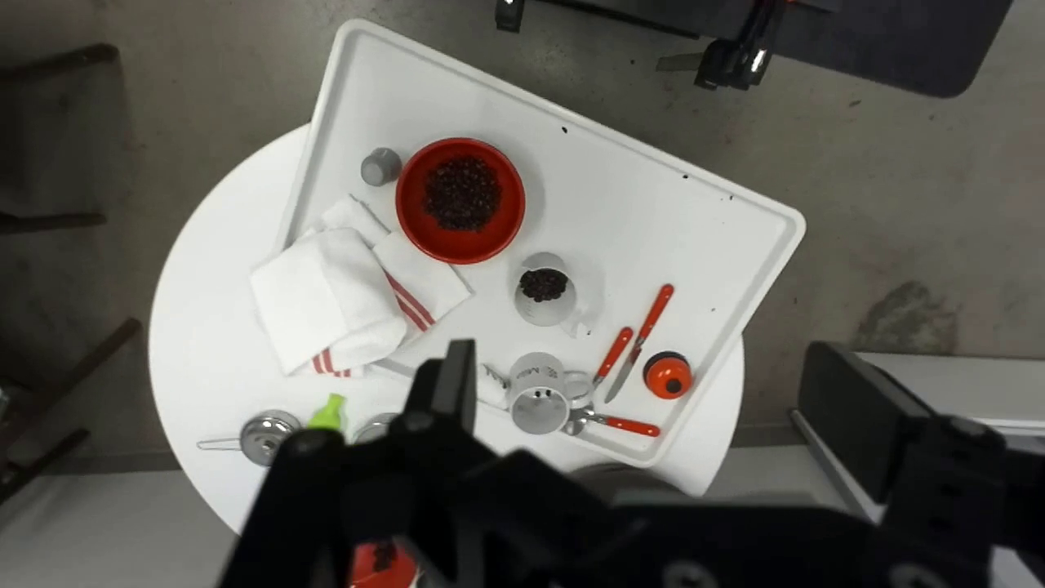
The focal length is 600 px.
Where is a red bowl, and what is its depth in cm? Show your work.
Location: (462, 247)
Edge pixels: (395, 201), (524, 201)
Span in pixels = 524 − 395 = 129 px
Real span ≈ 16.7 cm
Distance from the camera = focal length × real span ÷ span in pixels = 600 × 16.7 ÷ 129 = 77.7 cm
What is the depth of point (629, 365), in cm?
87.7
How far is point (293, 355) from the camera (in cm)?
82.8
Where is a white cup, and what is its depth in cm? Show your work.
Location: (539, 405)
Edge pixels: (539, 352), (539, 434)
Span in pixels = 434 − 352 = 82 px
Real span ≈ 12.1 cm
Distance from the camera = focal length × real span ÷ span in pixels = 600 × 12.1 ÷ 82 = 88.5 cm
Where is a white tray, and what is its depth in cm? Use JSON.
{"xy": [647, 223], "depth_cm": 81.7}
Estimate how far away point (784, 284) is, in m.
1.681
